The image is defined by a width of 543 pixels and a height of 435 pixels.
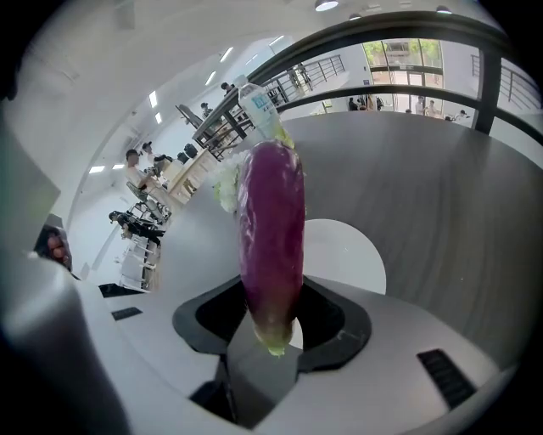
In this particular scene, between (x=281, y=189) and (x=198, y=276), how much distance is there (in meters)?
0.28

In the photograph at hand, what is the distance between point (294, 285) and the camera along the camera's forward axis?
70 millimetres

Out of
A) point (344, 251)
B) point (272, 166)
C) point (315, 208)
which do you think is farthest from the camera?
point (315, 208)

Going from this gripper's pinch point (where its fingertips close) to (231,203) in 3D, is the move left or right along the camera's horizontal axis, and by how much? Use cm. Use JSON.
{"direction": "left", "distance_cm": 8.2}

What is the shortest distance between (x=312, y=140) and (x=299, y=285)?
0.34m

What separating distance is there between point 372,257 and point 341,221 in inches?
2.35

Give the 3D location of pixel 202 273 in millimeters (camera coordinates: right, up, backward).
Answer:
(-148, -128, -241)

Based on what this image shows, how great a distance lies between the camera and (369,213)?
0.456ft

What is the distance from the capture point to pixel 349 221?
0.488ft

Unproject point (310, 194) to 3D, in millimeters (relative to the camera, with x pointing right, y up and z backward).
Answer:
(65, 31, -206)

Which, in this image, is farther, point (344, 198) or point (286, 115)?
point (286, 115)

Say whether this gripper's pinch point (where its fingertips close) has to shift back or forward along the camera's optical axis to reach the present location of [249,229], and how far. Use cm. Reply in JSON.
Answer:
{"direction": "back", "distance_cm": 3.8}

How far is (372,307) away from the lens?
83 mm

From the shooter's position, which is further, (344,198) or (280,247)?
(344,198)

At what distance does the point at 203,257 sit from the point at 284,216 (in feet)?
0.92

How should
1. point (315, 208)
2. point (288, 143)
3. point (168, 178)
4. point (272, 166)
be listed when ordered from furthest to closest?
point (168, 178) → point (288, 143) → point (315, 208) → point (272, 166)

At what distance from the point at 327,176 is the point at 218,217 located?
276 millimetres

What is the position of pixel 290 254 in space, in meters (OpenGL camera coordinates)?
(0.010, -0.022, -0.068)

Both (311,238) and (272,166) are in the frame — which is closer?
(272,166)

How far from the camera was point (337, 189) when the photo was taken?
0.18 meters

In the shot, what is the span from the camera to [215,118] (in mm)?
993

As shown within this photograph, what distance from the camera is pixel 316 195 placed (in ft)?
0.66

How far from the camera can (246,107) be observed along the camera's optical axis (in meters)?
0.22

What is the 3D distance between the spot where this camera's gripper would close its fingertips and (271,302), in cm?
3.9

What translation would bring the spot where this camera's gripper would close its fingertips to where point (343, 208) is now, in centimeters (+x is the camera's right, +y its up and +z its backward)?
(10.5, 6.0, -5.6)

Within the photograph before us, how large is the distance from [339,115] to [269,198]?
425 millimetres

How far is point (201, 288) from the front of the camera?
0.718 ft
